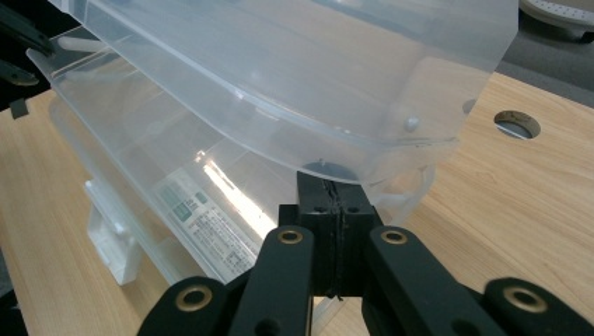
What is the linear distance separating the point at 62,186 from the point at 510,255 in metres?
0.478

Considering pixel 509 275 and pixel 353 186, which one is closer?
pixel 353 186

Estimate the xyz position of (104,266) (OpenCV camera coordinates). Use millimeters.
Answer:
(-185, 95, 291)

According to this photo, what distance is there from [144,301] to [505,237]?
33.4cm

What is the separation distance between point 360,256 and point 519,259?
265mm

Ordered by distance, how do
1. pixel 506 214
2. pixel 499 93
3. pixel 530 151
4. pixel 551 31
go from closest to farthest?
1. pixel 506 214
2. pixel 530 151
3. pixel 499 93
4. pixel 551 31

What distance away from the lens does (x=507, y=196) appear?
0.308 meters

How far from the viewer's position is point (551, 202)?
301mm

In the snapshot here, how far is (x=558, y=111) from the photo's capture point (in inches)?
14.84

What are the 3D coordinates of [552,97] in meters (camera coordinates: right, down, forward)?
(0.333, -0.092, 0.392)

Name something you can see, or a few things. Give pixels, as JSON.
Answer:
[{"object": "lid", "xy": [294, 77]}]

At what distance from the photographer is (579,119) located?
0.366m

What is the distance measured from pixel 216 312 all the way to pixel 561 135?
0.444 metres

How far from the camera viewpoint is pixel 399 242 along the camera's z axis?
0.071 metres

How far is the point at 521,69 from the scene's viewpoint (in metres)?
1.350

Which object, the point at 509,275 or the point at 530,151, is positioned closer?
the point at 509,275

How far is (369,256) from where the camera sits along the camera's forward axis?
0.238 feet

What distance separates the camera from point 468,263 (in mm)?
270
